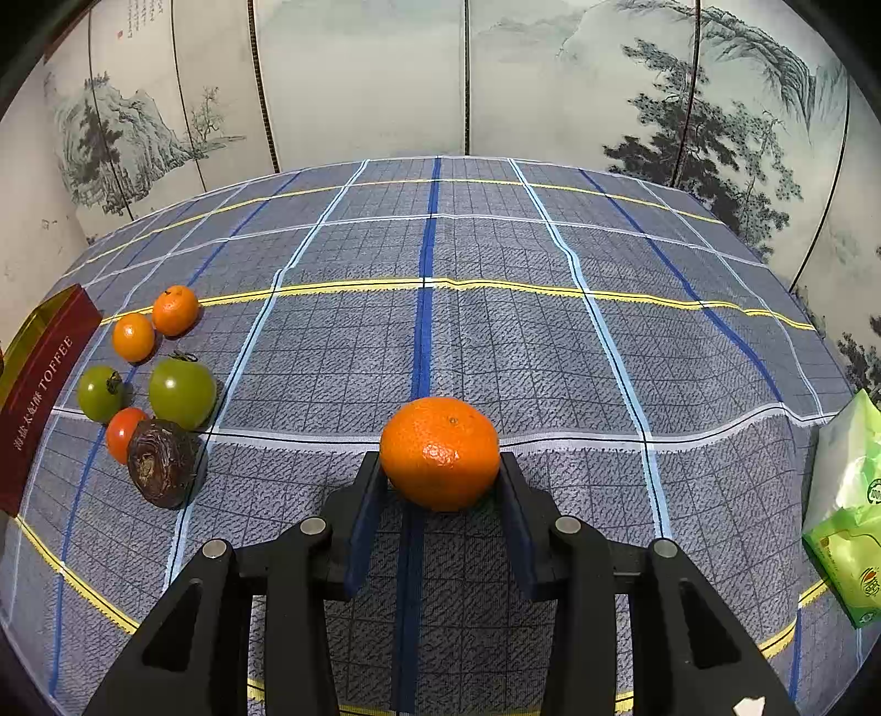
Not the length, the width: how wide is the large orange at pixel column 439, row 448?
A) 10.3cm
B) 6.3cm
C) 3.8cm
C

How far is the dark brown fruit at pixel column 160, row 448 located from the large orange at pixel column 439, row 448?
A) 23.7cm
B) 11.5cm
B

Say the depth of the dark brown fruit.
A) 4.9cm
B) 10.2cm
B

